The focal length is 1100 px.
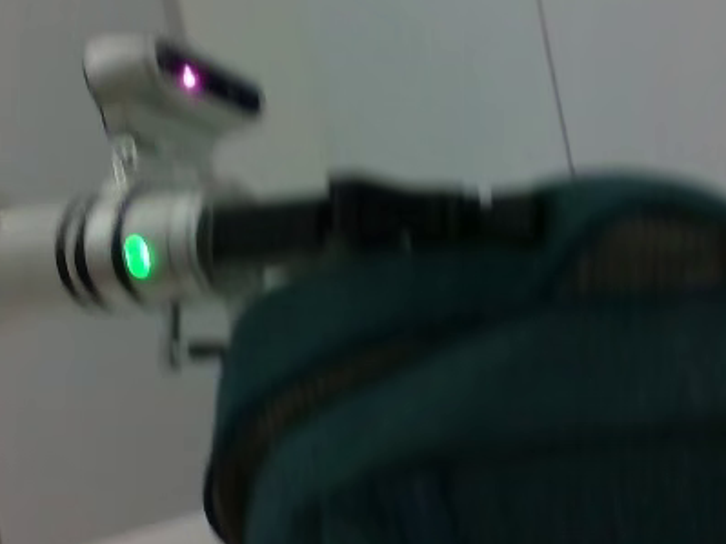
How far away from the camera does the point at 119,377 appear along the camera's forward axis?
4.352ft

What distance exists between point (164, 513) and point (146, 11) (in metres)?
0.612

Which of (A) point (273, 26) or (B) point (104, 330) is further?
(B) point (104, 330)

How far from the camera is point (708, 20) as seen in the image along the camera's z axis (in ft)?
2.024

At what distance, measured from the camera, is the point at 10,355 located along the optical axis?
128.8 cm

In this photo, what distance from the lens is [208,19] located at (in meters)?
1.216

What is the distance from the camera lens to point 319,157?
1054mm

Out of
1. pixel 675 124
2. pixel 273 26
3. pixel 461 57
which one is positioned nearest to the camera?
pixel 675 124

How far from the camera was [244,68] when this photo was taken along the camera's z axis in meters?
1.160

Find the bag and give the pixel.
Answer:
[566, 433]

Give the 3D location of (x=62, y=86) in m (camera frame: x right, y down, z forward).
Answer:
(-0.352, -0.218, 1.284)

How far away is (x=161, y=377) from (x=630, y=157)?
793 mm

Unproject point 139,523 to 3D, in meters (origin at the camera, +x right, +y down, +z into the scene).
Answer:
(-0.274, 0.307, 1.358)

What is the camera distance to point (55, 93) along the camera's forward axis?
4.208 feet

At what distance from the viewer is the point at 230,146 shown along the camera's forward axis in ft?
4.078

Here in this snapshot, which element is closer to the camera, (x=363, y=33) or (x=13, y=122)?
(x=363, y=33)

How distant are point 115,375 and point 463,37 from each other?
70.0 cm

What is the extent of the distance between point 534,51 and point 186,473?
0.811 meters
